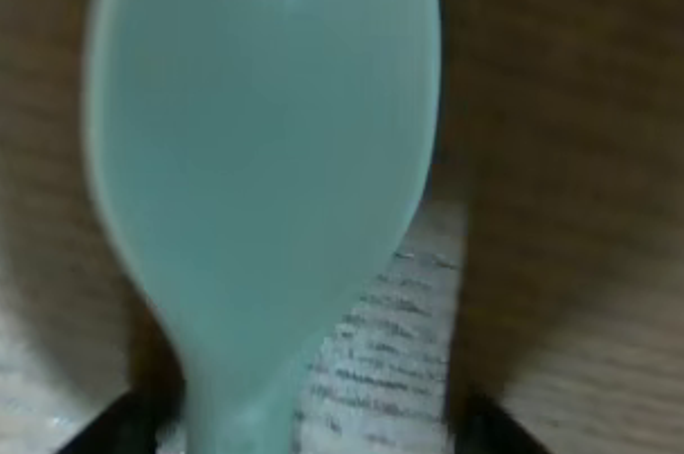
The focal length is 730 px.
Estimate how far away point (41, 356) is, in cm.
9.3
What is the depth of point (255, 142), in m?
0.070
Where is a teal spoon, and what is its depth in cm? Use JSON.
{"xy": [259, 109], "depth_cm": 6.9}
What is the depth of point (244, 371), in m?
0.081
